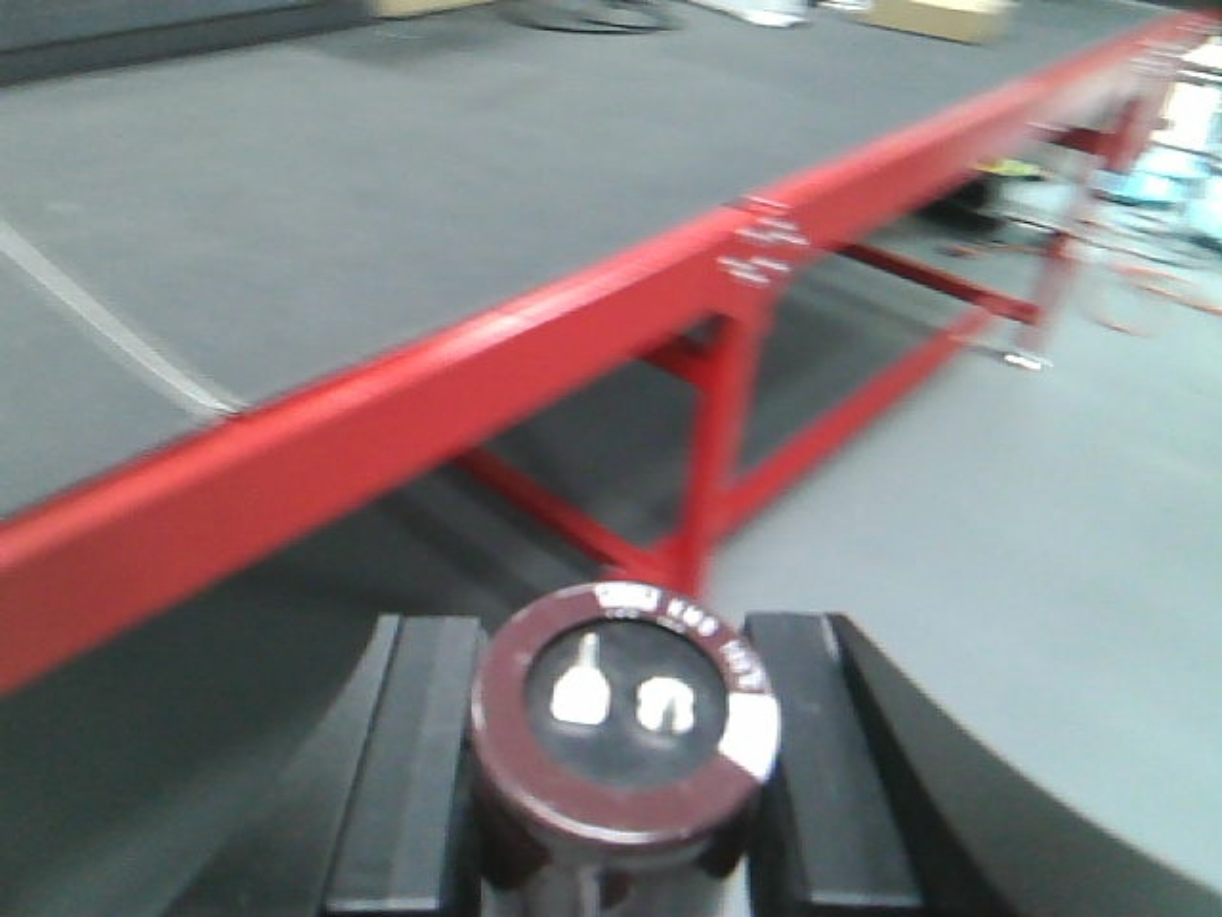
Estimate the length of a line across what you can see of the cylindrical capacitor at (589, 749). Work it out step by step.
Physical size ≈ 2.9 cm
Opposite edges: (474, 749), (776, 749)
Apparent size = 776 - 474 = 302 px
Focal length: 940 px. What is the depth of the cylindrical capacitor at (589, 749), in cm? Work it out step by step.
Distance from the camera = focal length * physical size / apparent size = 940 * 2.9 / 302 = 9.0 cm
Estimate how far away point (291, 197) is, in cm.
95.0
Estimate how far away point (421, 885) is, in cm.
7.9
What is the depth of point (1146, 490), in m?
1.813
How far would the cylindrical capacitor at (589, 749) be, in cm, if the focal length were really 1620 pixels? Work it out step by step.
Distance from the camera = focal length * physical size / apparent size = 1620 * 2.9 / 302 = 15.6 cm
